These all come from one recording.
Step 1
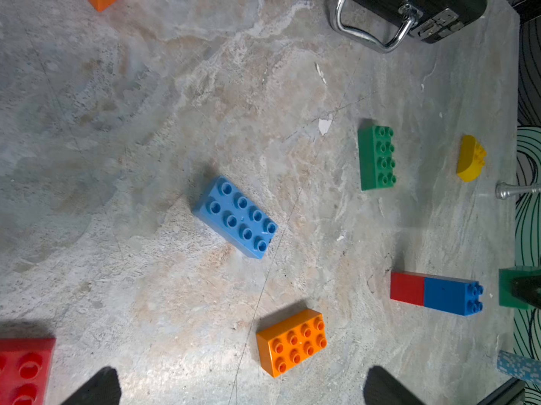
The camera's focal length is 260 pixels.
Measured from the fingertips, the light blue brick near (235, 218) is 11.3 cm away.
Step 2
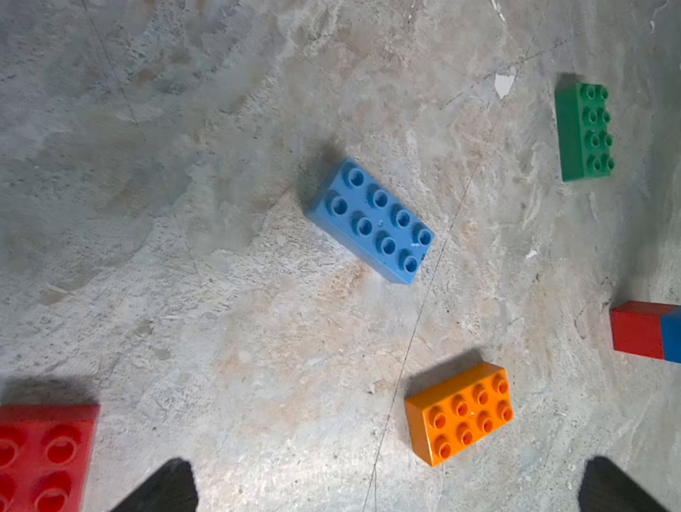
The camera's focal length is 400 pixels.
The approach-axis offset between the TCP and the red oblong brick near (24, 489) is 2.5 cm.
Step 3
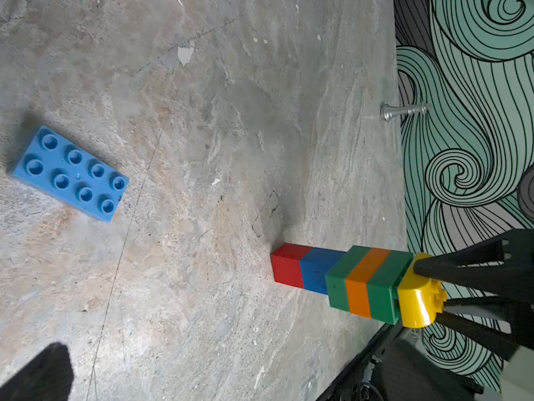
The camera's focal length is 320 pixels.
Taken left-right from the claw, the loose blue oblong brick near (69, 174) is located 9.8 cm left.
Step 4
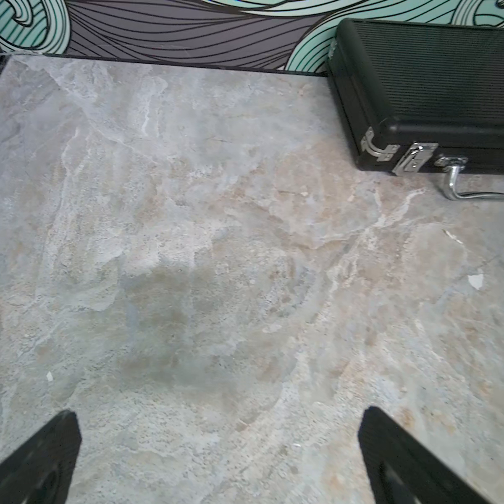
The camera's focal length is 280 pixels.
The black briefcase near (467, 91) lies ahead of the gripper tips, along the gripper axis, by 30.3 cm.
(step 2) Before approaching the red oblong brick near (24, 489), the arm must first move 12.4 cm left and 4.4 cm down.
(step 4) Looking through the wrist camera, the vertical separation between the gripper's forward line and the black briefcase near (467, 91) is 10.1 cm up.
